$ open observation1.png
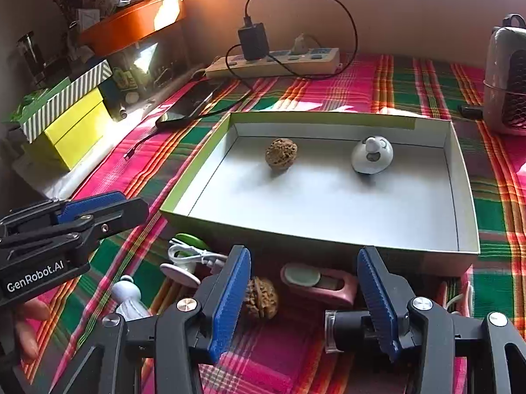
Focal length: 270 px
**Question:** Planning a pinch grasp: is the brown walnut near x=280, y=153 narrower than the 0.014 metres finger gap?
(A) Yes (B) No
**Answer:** B

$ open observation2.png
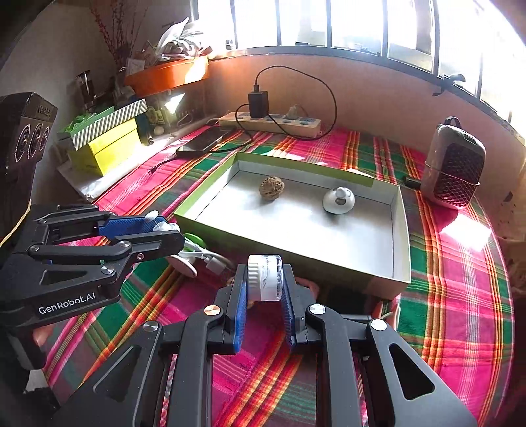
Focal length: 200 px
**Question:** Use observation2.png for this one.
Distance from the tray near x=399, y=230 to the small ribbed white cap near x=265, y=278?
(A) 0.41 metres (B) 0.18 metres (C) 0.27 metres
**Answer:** B

